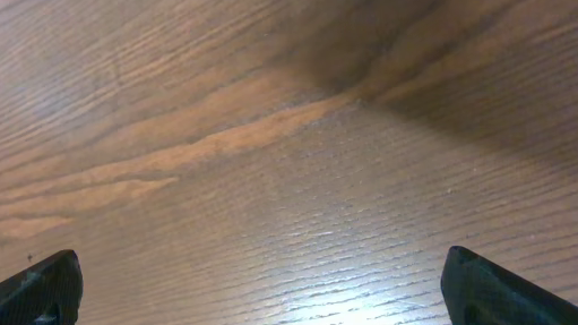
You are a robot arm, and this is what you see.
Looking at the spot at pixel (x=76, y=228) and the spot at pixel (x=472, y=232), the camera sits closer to the spot at pixel (x=472, y=232).
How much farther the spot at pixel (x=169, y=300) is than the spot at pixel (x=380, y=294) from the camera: 0.041 m.
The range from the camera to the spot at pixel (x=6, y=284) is 0.072 m.
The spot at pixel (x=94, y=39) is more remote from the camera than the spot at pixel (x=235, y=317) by 0.040 m.
